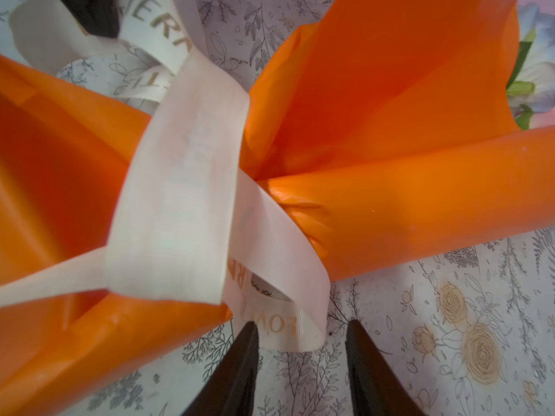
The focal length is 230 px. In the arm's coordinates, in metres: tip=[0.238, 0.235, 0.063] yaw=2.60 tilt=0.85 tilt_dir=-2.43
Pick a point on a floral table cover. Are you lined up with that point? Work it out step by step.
Floral table cover: pixel (501, 325)
Where the gripper would land if it went straight down: (271, 320)
Gap right in the picture ≈ 0.196 m
Gap up in the picture ≈ -0.014 m
Picture right, in the arm's axes = (cos(yaw), sin(yaw)) = (cos(2.60), sin(2.60)) = (-0.857, 0.516)
Picture up, in the arm's axes = (-sin(yaw), cos(yaw)) = (-0.516, -0.857)
Move = gap right × picture right + gap up × picture up = 0.196 × (-0.857, 0.516) + (-0.014) × (-0.516, -0.857) = (-0.161, 0.113) m
New position = tip + move = (0.238, 0.235) + (-0.161, 0.113) = (0.077, 0.348) m
Length of the move = √((-0.161)² + 0.113²) = 0.197 m
Lined up (within 0.02 m)? 0.197 ≥ 0.02, so no
